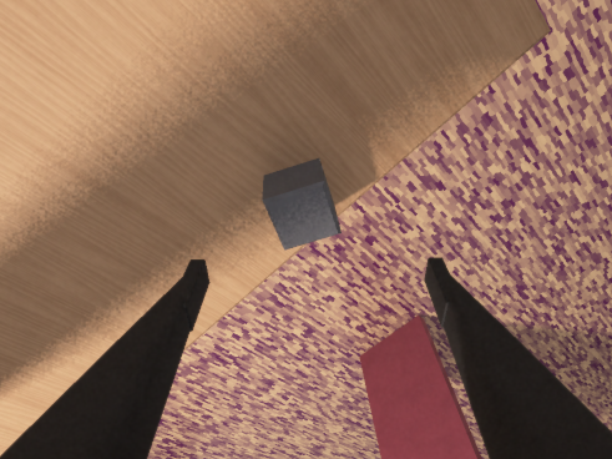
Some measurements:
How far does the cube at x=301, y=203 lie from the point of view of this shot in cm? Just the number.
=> 17.4
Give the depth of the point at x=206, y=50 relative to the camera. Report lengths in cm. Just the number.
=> 16.7
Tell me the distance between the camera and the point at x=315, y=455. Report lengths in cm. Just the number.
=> 205.3
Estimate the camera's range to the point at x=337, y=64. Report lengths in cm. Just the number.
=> 17.2
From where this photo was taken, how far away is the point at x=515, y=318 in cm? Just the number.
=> 160.5
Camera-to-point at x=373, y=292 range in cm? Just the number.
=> 148.1
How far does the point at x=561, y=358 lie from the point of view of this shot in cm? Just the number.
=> 176.7
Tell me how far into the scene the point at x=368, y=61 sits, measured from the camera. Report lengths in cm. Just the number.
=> 17.2
